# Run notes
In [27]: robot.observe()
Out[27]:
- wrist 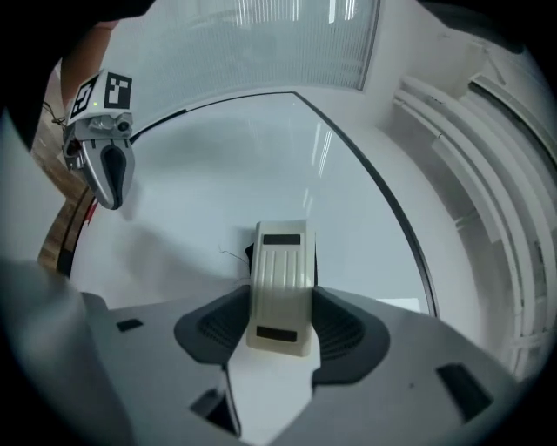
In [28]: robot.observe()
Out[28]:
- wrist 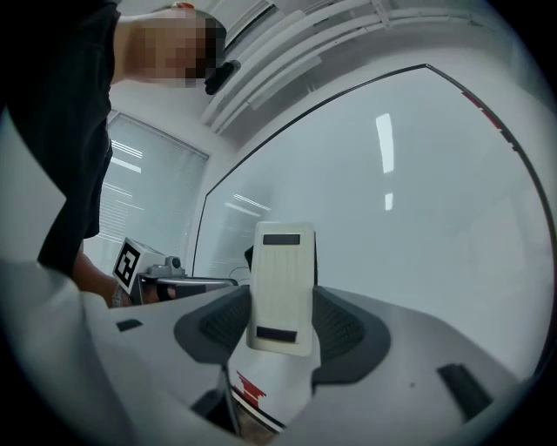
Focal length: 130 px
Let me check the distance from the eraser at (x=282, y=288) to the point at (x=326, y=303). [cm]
Looks like 3.5 cm.
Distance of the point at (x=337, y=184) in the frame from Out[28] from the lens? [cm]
Somewhere near 23.5 cm.
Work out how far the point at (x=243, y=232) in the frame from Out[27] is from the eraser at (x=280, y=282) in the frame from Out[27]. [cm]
~8.5 cm
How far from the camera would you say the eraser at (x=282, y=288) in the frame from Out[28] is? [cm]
That's 9.4 cm.
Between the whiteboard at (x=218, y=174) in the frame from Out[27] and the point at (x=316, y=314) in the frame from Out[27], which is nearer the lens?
The point at (x=316, y=314) in the frame from Out[27], it seems.
